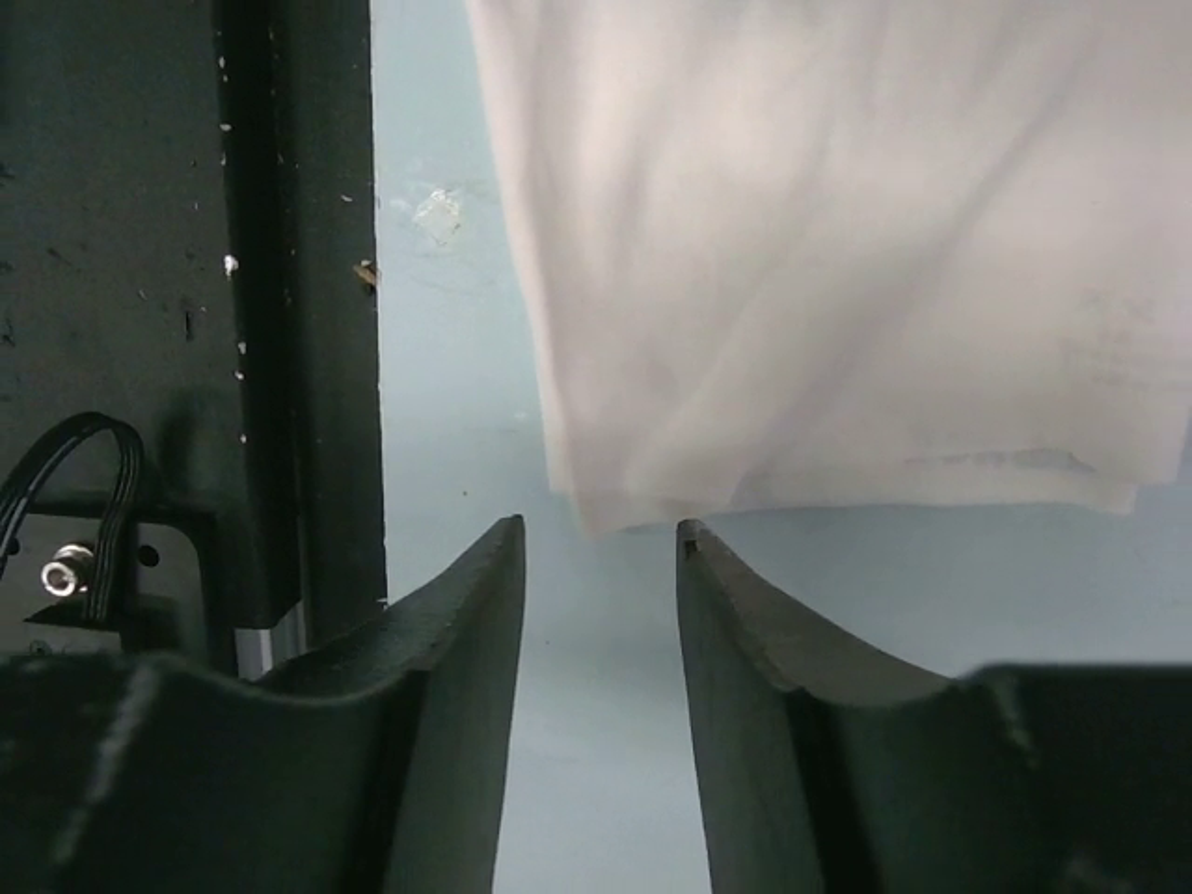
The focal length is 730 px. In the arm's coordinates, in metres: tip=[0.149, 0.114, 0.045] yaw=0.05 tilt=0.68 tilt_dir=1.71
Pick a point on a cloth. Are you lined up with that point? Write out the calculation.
Cloth: pixel (850, 252)
Going straight down, the gripper lands at: (610, 488)
Offset right in the picture ~ 0.055 m
Offset up in the picture ~ 0.056 m
Picture right, in the arm's axes = (cos(yaw), sin(yaw)) = (cos(0.05), sin(0.05)) = (0.999, 0.050)
Picture up, in the arm's axes = (-sin(yaw), cos(yaw)) = (-0.050, 0.999)
Move = offset right * picture right + offset up * picture up = 0.055 * (0.999, 0.050) + 0.056 * (-0.050, 0.999) = (0.052, 0.059) m
Goal = tip + move = (0.149, 0.114) + (0.052, 0.059) = (0.201, 0.173) m
Length of the move = sqrt(0.052**2 + 0.059**2) = 0.079 m
Lined up (within 0.02 m)? 0.079 >= 0.02, so no
